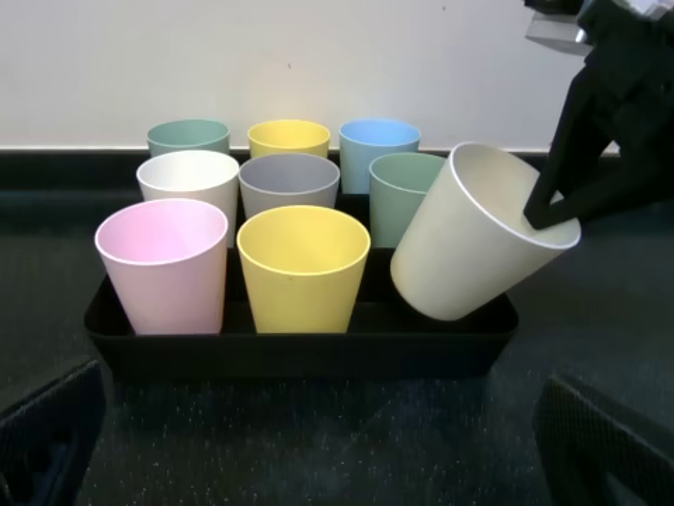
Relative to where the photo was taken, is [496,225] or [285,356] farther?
[285,356]

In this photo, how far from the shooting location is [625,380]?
0.30m

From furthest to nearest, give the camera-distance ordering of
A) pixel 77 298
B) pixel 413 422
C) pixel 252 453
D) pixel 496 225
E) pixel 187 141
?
pixel 187 141 → pixel 77 298 → pixel 413 422 → pixel 252 453 → pixel 496 225

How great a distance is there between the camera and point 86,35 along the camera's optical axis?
39.7 cm

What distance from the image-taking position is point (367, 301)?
355 millimetres

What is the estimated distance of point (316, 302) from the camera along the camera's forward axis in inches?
9.83

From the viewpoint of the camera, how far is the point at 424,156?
36.8cm

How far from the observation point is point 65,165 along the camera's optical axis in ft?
1.47

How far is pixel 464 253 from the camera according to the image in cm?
23.4

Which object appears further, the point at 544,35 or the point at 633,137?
the point at 544,35

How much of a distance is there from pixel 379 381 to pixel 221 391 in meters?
0.10

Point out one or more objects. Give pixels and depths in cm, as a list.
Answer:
- green cup (398, 190): 32.3 cm
- yellow cup (304, 274): 23.4 cm
- black tray (306, 349): 26.6 cm
- cream cup (475, 232): 22.4 cm
- pink cup (163, 267): 22.9 cm

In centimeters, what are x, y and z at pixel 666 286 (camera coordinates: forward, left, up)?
(39.7, -26.9, -2.7)

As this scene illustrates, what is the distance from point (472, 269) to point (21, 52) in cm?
44.2

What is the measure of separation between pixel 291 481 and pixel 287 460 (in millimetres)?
12

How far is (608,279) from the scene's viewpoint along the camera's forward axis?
40.0cm

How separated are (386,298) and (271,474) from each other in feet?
0.53

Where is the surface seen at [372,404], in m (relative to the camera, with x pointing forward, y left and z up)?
(0.277, -0.021, -0.091)
